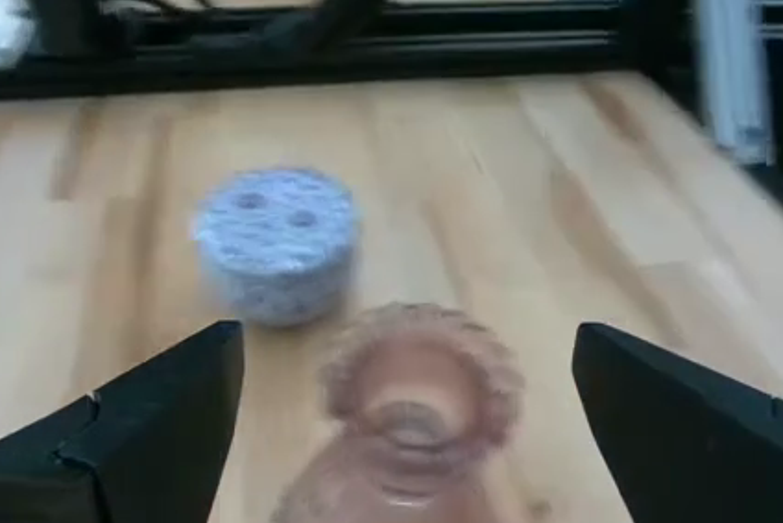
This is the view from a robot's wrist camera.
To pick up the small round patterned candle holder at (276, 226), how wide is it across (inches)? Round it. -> 2 inches
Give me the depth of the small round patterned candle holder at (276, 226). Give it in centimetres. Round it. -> 22 centimetres
